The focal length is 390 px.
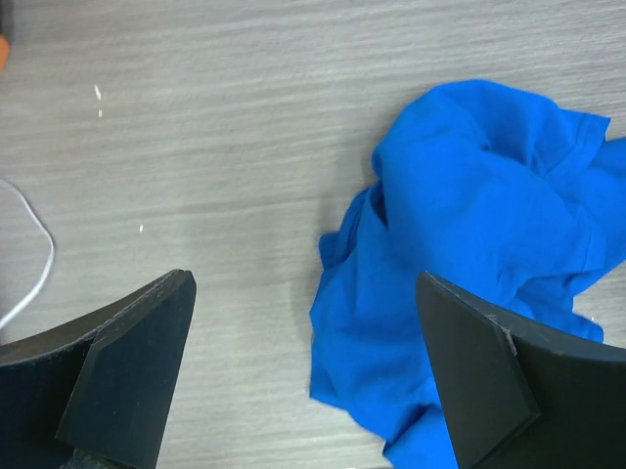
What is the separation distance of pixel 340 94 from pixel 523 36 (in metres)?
0.16

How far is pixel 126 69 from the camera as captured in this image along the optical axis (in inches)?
12.40

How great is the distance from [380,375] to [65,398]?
0.19 metres

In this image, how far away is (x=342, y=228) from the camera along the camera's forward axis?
1.009 ft

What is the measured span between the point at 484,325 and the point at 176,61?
0.32m

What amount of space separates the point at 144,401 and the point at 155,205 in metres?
0.24

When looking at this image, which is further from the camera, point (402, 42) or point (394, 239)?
point (402, 42)

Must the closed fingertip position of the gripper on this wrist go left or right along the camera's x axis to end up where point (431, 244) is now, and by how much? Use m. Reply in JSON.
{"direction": "right", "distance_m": 0.068}

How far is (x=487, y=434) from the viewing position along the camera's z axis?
0.09 metres

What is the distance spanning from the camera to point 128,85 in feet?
1.03

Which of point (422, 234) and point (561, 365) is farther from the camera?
point (422, 234)

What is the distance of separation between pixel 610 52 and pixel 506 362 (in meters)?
0.35

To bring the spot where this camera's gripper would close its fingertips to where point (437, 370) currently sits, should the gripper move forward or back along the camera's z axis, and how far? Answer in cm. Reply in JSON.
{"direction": "back", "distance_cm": 2.2}

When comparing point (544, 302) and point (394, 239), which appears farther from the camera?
point (544, 302)

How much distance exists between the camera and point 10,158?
31.5 cm

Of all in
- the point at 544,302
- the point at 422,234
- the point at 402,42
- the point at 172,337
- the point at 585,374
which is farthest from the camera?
the point at 402,42

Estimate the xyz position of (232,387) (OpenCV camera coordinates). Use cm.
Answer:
(-6.7, 12.4, 31.4)

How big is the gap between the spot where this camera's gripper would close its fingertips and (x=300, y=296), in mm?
167

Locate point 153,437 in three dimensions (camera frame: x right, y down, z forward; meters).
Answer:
(-0.047, 0.058, 0.111)

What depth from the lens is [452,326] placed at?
4.50 inches

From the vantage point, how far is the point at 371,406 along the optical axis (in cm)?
25.3

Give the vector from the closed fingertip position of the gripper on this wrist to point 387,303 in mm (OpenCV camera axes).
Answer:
(49, 23, 88)

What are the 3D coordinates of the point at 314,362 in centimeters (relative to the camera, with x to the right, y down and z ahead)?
(0.0, 10.1, 30.7)

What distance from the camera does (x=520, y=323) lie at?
0.305 feet

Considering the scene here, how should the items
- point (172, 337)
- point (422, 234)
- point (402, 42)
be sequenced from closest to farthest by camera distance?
1. point (172, 337)
2. point (422, 234)
3. point (402, 42)

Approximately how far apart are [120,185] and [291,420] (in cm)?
24.0

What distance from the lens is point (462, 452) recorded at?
0.353 ft
